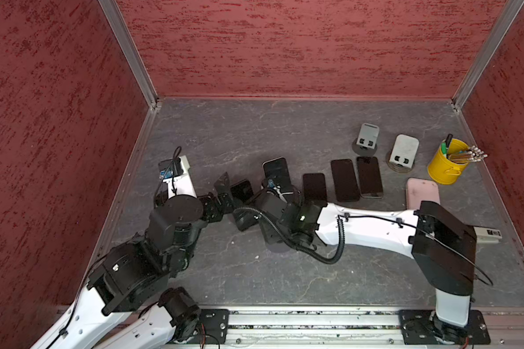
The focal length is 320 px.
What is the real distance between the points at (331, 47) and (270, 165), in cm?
46.0
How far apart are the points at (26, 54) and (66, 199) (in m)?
0.35
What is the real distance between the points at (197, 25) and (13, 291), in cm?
80.1
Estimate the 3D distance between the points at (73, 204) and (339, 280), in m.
0.72
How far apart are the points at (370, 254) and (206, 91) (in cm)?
81.9
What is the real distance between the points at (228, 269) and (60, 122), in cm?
55.3
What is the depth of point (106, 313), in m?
0.43
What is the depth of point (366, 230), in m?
0.54
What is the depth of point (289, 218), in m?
0.66
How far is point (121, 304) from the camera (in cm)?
43.2
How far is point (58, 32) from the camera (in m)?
0.77
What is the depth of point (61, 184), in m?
0.78
